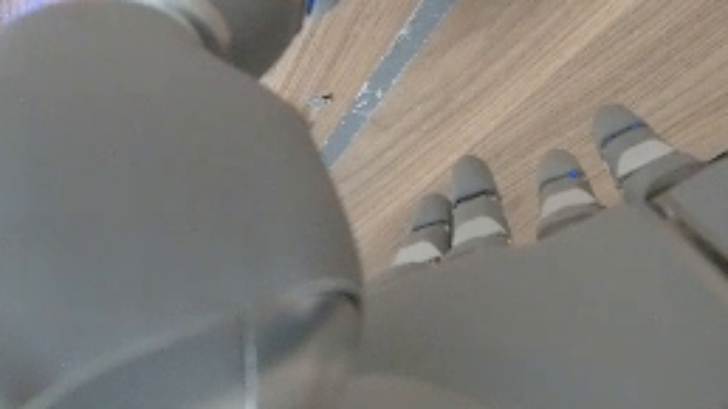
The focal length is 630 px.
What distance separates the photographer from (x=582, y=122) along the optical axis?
45.0cm

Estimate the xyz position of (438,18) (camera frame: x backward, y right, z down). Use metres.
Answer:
(-0.368, 0.046, -0.104)

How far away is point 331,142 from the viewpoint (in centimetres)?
49.5

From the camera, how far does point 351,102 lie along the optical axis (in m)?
0.45

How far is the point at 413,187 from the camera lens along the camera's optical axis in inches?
21.48

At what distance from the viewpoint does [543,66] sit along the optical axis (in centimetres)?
39.8

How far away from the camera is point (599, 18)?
359 mm

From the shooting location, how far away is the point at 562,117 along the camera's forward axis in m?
0.45

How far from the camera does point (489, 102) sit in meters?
0.44

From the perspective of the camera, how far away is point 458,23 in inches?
14.60
